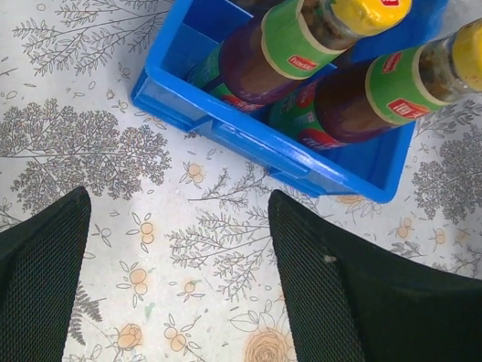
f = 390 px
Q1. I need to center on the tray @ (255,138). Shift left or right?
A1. right

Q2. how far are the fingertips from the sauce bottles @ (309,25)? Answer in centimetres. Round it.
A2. 10

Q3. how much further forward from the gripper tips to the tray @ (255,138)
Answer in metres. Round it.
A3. 0.08

